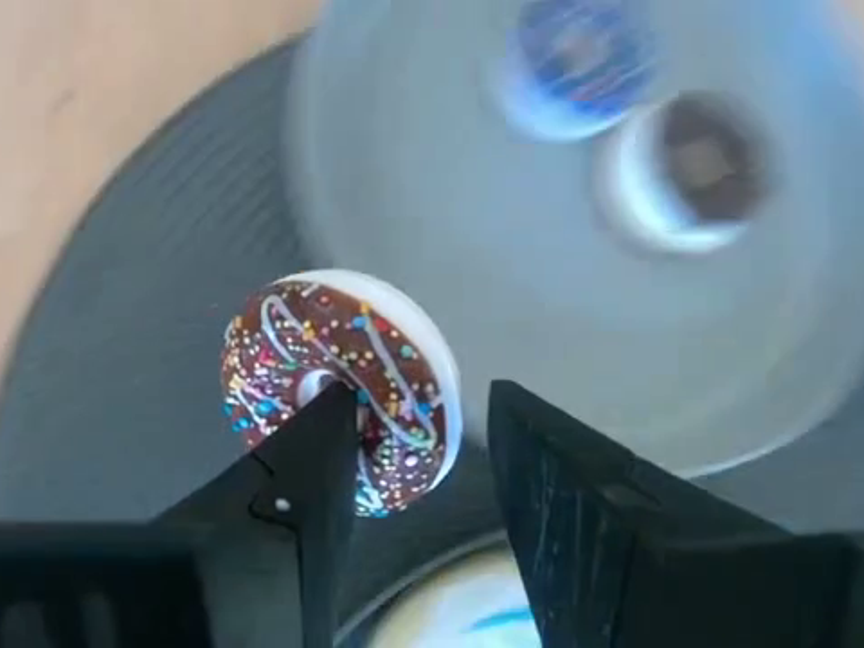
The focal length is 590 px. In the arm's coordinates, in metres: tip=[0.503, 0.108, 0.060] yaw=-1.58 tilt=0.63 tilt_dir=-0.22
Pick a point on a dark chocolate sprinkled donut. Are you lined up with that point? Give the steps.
Dark chocolate sprinkled donut: pixel (393, 391)
Spot straight below the gripper: (420, 424)
Gap right in the picture ≈ -0.007 m
Gap up in the picture ≈ 0.005 m
Picture right, in the arm's axes = (cos(yaw), sin(yaw)) = (cos(-1.58), sin(-1.58)) = (-0.009, -1.000)
Picture up, in the arm's axes = (-sin(yaw), cos(yaw)) = (1.000, -0.009)
Move = gap right · picture right + gap up · picture up = -0.007 · (-0.009, -1.000) + 0.005 · (1.000, -0.009) = (0.005, 0.007) m
New position = tip + move = (0.503, 0.108) + (0.005, 0.007) = (0.508, 0.115) m
Distance to move = √(0.005² + 0.007²) = 0.009 m
Lined up (within 0.02 m)? 0.009 < 0.02, so yes
